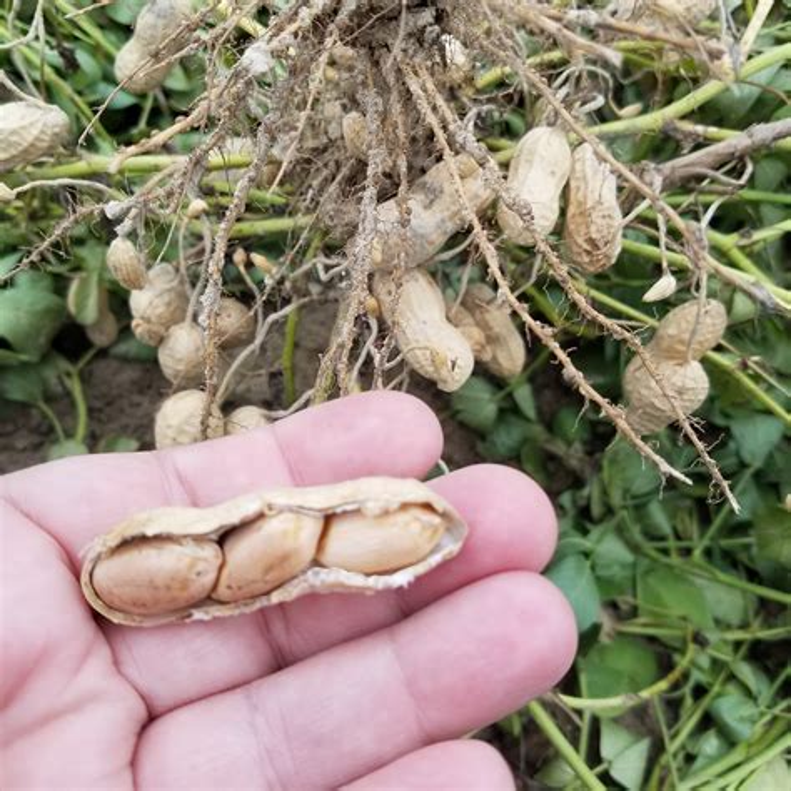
- How much length does the beige peanut shell at 244,514 have in cm? Roughly is fine.
= 6
- width check, the beige peanut shell at 244,514 vs 3.4 cm: is it wider
Write 1 for yes and 0 for no.
= 0
